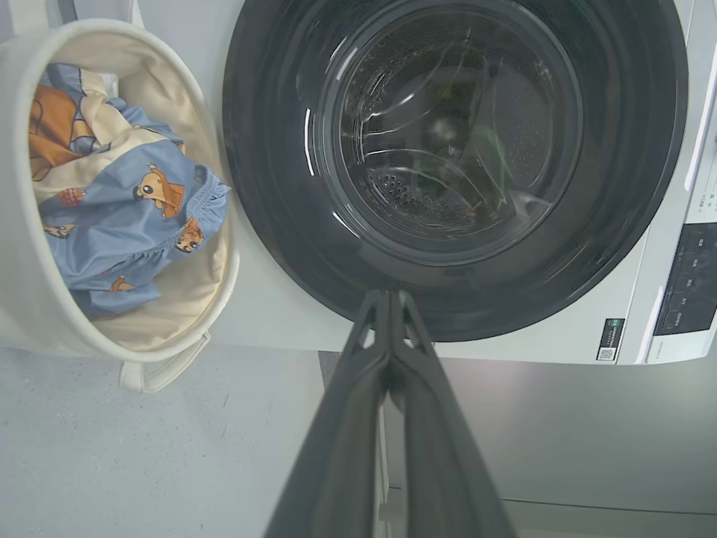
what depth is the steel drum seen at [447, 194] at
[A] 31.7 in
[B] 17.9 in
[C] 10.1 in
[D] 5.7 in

B

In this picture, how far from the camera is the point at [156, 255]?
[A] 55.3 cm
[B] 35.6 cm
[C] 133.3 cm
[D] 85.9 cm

B

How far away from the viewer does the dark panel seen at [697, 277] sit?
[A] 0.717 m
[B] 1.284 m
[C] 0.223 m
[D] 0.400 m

D

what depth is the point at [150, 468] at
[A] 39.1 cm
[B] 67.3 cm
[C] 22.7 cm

B

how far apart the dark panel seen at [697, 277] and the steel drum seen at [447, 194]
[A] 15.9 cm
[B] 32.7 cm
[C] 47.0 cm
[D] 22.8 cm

B

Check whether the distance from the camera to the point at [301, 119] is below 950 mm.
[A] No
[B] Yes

B

